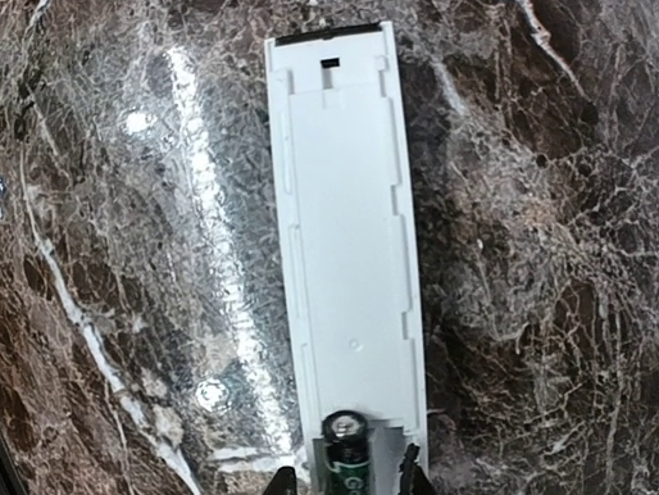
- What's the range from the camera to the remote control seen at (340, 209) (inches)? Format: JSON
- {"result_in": 3.6}
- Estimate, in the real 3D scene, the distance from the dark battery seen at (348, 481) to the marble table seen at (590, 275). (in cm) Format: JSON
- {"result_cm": 8.2}
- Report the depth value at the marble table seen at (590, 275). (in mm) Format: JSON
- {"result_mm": 104}
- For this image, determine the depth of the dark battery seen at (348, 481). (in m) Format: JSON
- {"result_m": 0.089}
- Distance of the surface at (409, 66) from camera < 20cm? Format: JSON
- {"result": true}
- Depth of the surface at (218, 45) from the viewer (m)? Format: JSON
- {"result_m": 0.118}
